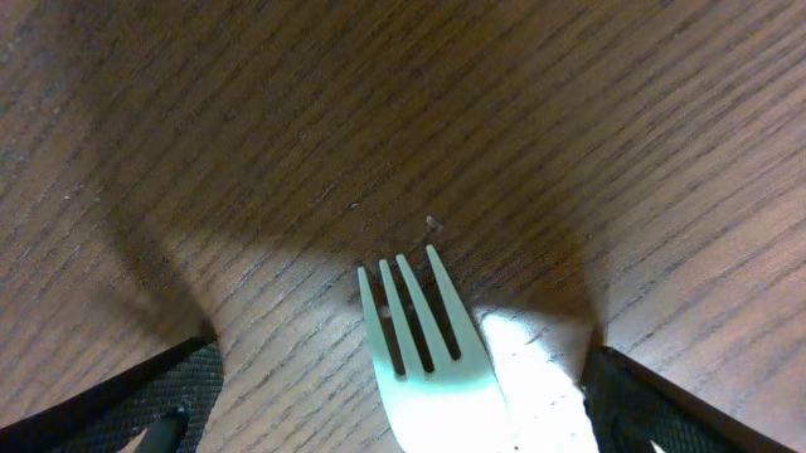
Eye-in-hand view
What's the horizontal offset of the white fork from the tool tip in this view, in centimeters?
1.0 centimetres to the right.

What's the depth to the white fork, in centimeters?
8.7 centimetres.

